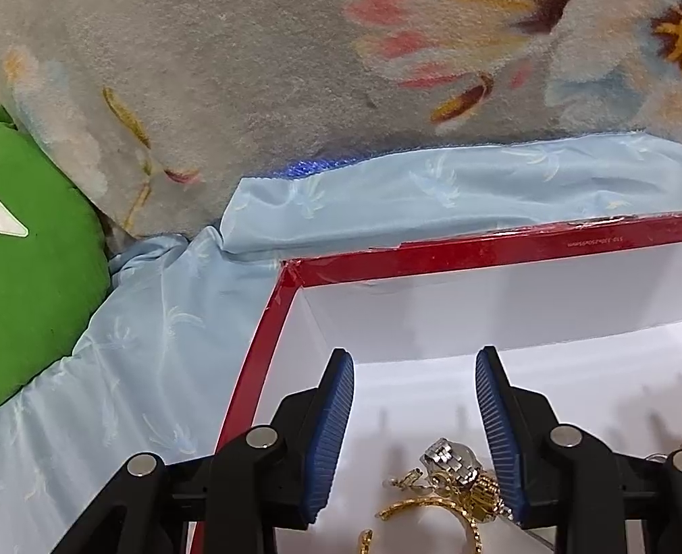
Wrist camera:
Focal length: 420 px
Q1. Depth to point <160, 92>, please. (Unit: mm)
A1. ~302 mm

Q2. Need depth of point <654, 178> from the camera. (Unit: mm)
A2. ~238 mm

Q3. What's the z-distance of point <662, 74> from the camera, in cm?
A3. ~21.8 cm

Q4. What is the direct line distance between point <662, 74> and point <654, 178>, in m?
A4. ~0.086 m

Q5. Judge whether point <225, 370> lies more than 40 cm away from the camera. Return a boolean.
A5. false

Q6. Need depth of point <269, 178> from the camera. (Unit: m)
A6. ~0.348 m

